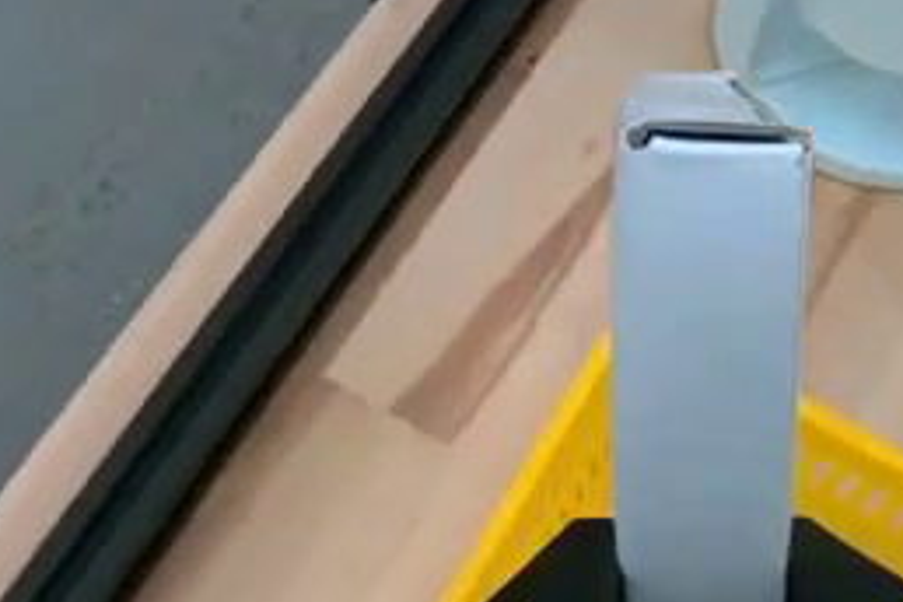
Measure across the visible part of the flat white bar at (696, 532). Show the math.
Real span ≈ 1.4 cm
Edges: (617, 532), (789, 532)
Span in pixels = 789 - 617 = 172 px
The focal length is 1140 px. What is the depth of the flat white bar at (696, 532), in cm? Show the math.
Distance from the camera = focal length · real span / span in pixels = 1140 · 1.4 / 172 = 9.3 cm
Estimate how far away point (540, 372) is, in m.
0.302
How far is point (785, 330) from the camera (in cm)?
8.6
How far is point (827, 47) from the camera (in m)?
0.313
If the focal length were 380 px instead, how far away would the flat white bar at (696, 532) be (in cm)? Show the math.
Distance from the camera = focal length · real span / span in pixels = 380 · 1.4 / 172 = 3.1 cm
